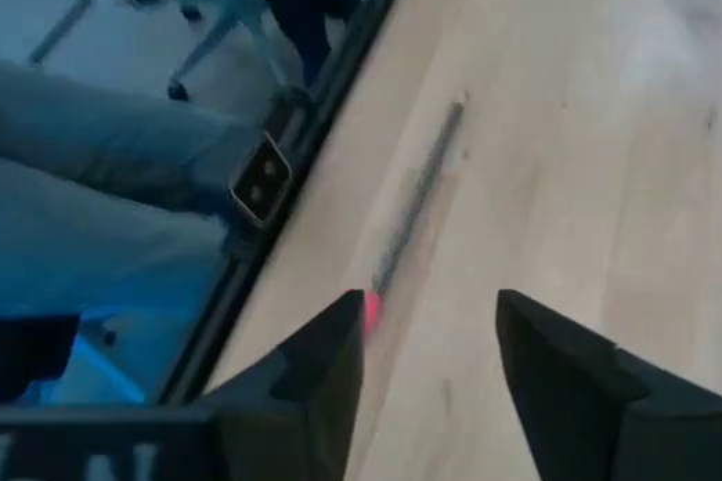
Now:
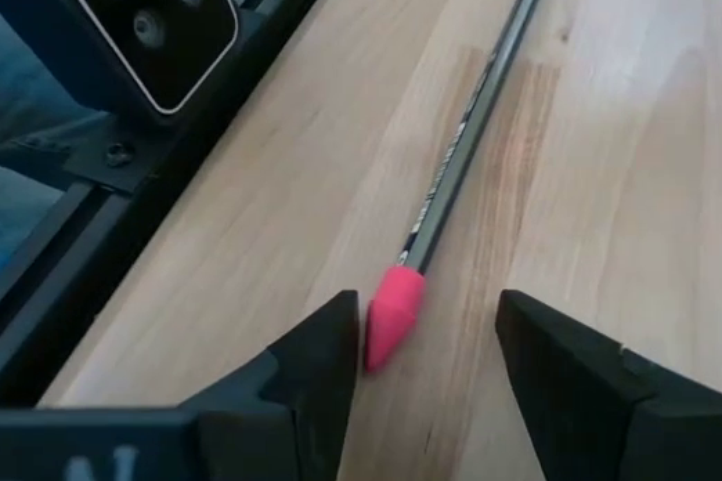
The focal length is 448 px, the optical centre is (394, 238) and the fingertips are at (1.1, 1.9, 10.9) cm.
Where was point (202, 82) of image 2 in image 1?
[278, 206]
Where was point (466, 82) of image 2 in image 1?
[408, 189]
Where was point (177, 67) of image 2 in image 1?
[267, 202]
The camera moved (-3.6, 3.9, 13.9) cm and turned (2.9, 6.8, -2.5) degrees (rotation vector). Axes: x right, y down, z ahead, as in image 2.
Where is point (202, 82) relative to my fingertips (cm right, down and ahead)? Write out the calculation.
In image 1: (278, 206)
Lens distortion: small
Corrected for the turn = (278, 206) rotated by (-2.9, -6.8, 2.5) degrees = (221, 222)
Disparity in y = 222 - 82 = 140 px
Pixels from centre = 222 - 238 = -16 px
Depth = (focal length × move down - pixels from centre × move ahead) / disparity = (448 × 3.9 - (-16) × 13.9) / 140 = (1747.2 - (-222.4)) / 140 = 1969.6 / 140 = 14.1 cm
Right of the camera = (x - centre x) × depth / focal length = (202 - 394) × 14.1 / 448 = -6.0 cm
Down from the camera = (y - centre y) × depth / focal length = (82 - 238) × 14.1 / 448 = -4.9 cm
Offset = (right, down, depth) - fingertips = (-6.0, -4.9, 14.1) - (1.1, 1.9, 10.9) = (-7.1, -6.8, 3.2) cm
Would closing now pinch that exact spot? no
